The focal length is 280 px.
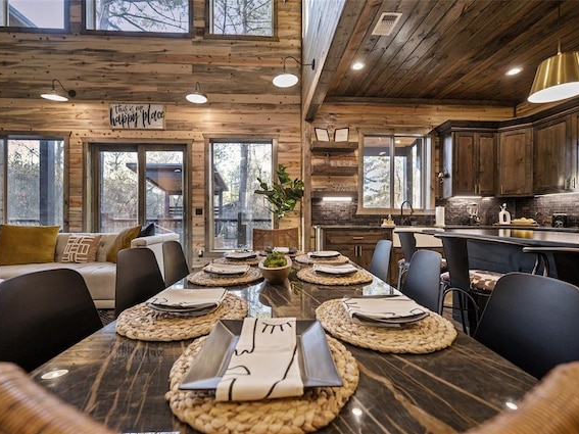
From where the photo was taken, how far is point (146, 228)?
3.41 meters

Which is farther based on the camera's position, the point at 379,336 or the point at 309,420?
the point at 379,336

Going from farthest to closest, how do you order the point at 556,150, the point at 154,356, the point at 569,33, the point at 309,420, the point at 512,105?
the point at 512,105 > the point at 556,150 > the point at 569,33 > the point at 154,356 > the point at 309,420

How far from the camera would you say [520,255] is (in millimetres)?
2037

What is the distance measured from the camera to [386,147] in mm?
4705

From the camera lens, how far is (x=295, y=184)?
4294mm

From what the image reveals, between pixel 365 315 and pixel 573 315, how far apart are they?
0.51m

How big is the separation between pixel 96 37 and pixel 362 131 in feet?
14.2

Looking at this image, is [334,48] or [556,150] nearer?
[334,48]

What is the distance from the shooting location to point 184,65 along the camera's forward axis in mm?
4404

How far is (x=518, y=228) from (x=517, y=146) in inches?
47.3

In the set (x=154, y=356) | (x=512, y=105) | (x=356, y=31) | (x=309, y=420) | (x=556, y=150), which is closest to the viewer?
(x=309, y=420)

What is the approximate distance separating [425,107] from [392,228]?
2.21 metres

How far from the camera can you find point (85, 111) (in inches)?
174

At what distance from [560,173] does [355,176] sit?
265 centimetres

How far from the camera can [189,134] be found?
14.9 feet

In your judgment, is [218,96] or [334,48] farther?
[218,96]

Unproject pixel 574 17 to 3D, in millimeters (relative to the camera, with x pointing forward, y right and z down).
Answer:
(2801, 2796, -1955)

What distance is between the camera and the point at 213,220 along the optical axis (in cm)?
467

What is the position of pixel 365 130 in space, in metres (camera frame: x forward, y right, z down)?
(4.58, 1.22, -1.40)

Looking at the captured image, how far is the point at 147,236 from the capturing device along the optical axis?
330 centimetres

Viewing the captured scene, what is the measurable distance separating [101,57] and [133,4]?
1013 mm

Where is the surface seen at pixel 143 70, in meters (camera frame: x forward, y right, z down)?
(4.38, -2.26, -2.26)
